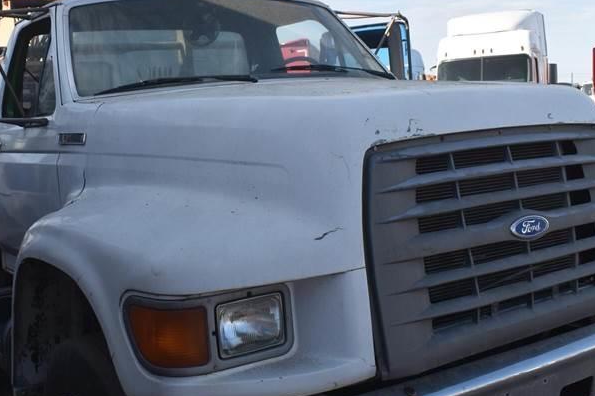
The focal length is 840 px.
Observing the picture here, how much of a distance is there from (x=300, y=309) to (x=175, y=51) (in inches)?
70.1

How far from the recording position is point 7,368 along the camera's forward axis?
390 cm

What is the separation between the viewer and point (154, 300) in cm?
235

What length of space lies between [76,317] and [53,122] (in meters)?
1.09

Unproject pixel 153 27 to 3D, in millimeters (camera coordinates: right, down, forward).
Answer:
(-676, -802, 3901)

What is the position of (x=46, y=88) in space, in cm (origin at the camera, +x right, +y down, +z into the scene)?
(-121, -53, 396)

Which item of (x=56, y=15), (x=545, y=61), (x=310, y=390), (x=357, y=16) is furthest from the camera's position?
(x=545, y=61)

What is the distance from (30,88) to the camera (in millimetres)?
4197

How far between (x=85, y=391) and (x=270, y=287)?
777mm

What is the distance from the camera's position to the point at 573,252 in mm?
2951

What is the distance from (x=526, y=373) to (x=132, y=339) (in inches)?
47.7

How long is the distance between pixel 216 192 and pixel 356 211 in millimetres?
502

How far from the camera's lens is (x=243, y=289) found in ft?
7.77

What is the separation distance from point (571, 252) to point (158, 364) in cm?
146

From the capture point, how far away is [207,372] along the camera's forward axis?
93.1 inches

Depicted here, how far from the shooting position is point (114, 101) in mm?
3449

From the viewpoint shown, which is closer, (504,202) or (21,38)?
(504,202)

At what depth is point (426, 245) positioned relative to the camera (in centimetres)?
256

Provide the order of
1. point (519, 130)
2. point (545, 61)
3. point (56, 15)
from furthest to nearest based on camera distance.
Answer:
point (545, 61)
point (56, 15)
point (519, 130)

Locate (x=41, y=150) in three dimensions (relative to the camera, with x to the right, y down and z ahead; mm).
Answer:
(-1194, -222, 3837)

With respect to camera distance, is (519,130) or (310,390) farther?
(519,130)

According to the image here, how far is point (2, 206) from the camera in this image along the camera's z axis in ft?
14.2

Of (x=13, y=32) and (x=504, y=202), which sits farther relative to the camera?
(x=13, y=32)
